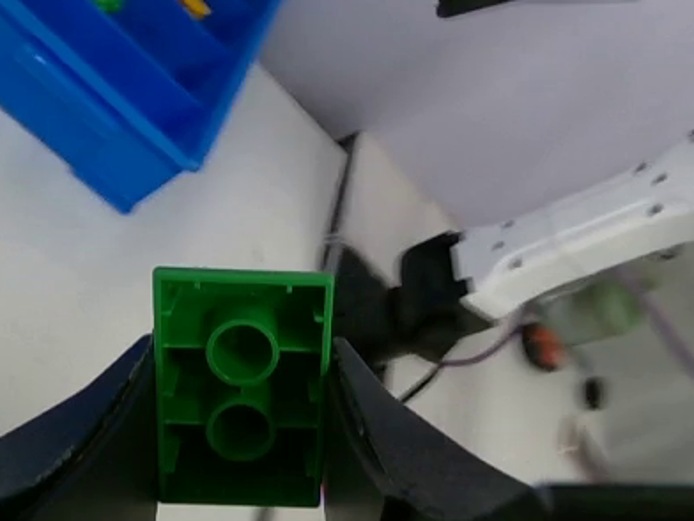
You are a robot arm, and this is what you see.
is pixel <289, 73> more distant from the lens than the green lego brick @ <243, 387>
yep
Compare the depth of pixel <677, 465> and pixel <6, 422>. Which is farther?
Pixel <677, 465> is more distant.
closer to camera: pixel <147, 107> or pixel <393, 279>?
Pretty sure it's pixel <147, 107>.
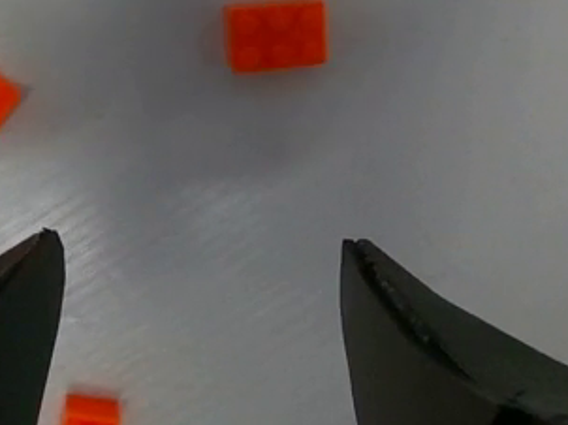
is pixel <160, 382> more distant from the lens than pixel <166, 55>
yep
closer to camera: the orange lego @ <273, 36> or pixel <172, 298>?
Pretty sure it's the orange lego @ <273, 36>.
